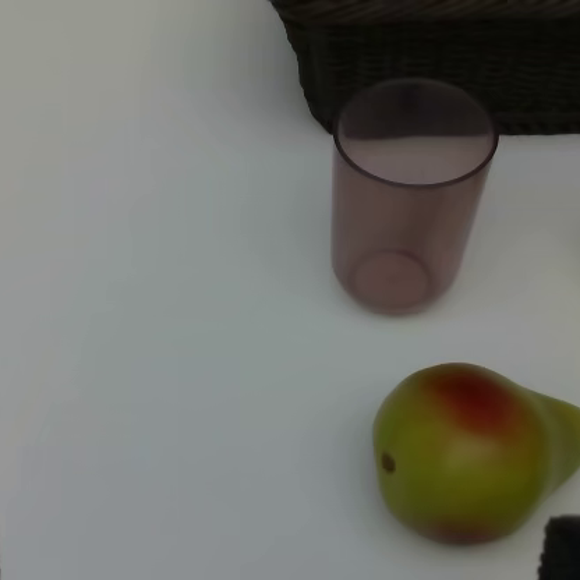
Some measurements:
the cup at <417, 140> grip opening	56 mm
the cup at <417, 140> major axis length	95 mm
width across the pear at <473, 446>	64 mm
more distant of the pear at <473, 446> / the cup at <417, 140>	The cup
